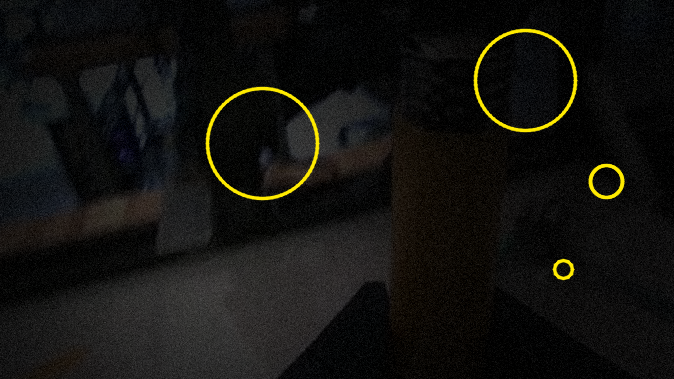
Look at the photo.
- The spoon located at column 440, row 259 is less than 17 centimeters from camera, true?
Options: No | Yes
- Yes
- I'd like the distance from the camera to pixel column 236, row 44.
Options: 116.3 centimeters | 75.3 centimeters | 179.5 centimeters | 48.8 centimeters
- 48.8 centimeters
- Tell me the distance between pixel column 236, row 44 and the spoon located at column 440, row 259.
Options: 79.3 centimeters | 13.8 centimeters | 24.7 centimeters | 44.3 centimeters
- 44.3 centimeters
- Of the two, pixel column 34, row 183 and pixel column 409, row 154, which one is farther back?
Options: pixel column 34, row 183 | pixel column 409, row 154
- pixel column 34, row 183
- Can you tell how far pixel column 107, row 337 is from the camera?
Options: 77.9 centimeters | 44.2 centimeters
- 44.2 centimeters
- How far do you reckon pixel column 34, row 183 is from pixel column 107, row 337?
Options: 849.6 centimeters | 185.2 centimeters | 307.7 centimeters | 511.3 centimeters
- 307.7 centimeters
